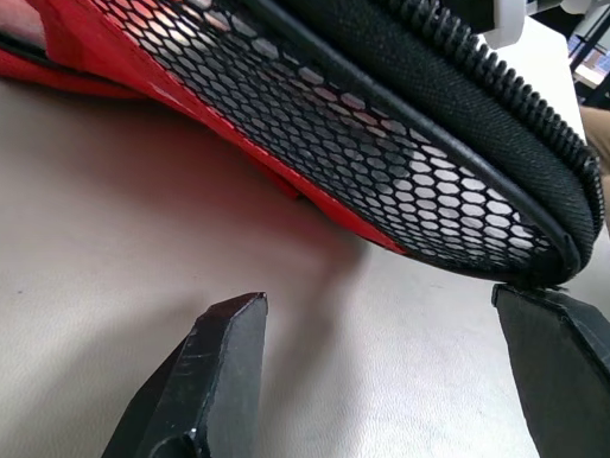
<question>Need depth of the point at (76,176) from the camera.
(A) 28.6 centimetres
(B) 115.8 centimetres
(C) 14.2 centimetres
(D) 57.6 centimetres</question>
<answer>C</answer>
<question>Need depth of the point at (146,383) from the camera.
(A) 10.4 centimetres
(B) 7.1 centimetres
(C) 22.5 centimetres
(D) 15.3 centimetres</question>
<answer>B</answer>
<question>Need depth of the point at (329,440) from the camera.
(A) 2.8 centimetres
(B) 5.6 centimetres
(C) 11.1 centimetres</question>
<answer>C</answer>
